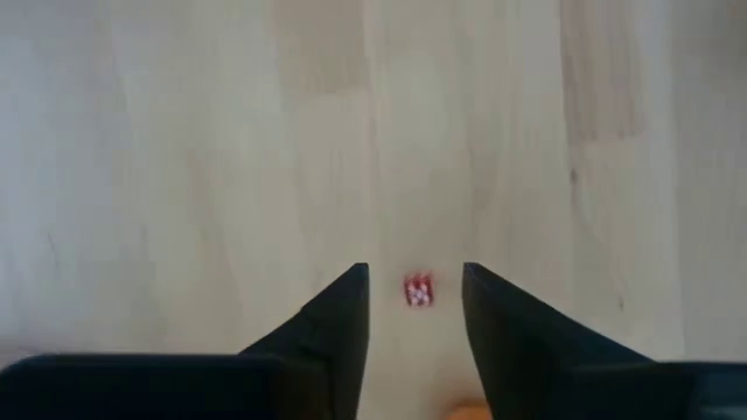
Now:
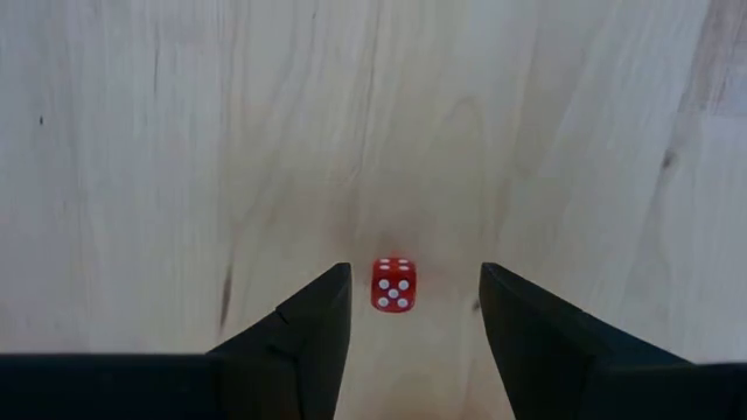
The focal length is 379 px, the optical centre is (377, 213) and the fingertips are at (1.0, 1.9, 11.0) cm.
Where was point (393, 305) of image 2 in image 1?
[420, 302]
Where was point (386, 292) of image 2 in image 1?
[414, 293]
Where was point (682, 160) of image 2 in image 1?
[583, 177]
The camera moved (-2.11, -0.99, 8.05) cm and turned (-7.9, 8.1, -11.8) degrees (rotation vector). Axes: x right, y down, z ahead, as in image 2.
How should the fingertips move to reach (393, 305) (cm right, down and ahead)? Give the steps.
Same point in image 1: (420, 302)
Lens distortion: small
With the camera's turn undone = (420, 302) rotated by (7.9, -8.1, 11.8) degrees = (353, 250)
Parallax in y = 250 - 305 = -55 px
Pixels from centre = 250 - 213 = 37 px
Depth = (focal length × move down - pixels from centre × move ahead) / parallax = (379 × (-0.99) - 37 × 8.05) / (-55) = (-375.21 - 297.85) / (-55) = -673.06 / (-55) = 12.2 cm
Right of the camera = (x - centre x) × depth / focal length = (393 - 377) × 12.2 / 379 = 0.5 cm
Down from the camera = (y - centre y) × depth / focal length = (305 - 213) × 12.2 / 379 = 3.0 cm
Offset = (right, down, depth) - fingertips = (0.5, 3.0, 12.2) - (1.0, 1.9, 11.0) = (-0.5, 1.1, 1.2) cm
Between the fingers? maybe
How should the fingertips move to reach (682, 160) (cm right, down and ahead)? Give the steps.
Same point in image 1: (583, 177)
Lens distortion: small
With the camera's turn undone = (583, 177) rotated by (7.9, -8.1, 11.8) degrees = (529, 164)
Parallax in x = 529 - 682 = -153 px
Pixels from centre = 529 - 377 = 152 px
Depth = (focal length × move right - pixels from centre × move ahead) / parallax = (379 × (-2.11) - 152 × 8.05) / (-153) = (-799.69 - 1223.6) / (-153) = -2023.29 / (-153) = 13.2 cm
Right of the camera ≈ 10.8 cm
Down from the camera ≈ -1.9 cm
Offset = (right, down, depth) - fingertips = (10.8, -1.9, 13.2) - (1.0, 1.9, 11.0) = (9.8, -3.8, 2.2) cm
Between the fingers? no
